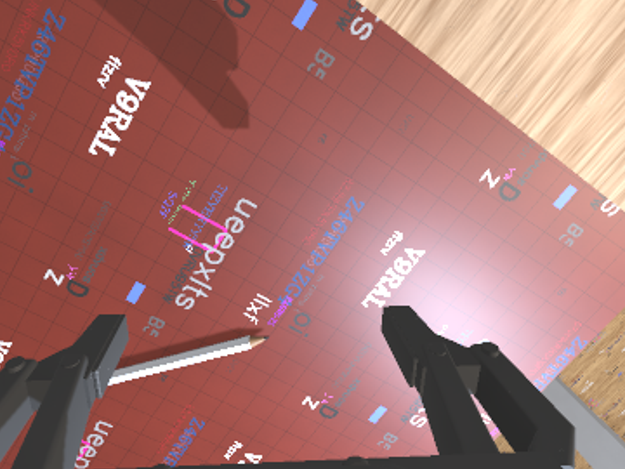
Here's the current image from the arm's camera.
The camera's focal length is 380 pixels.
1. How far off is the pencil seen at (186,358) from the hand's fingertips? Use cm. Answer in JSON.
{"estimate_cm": 9.3}
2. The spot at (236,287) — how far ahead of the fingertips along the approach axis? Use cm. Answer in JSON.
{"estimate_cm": 6.4}
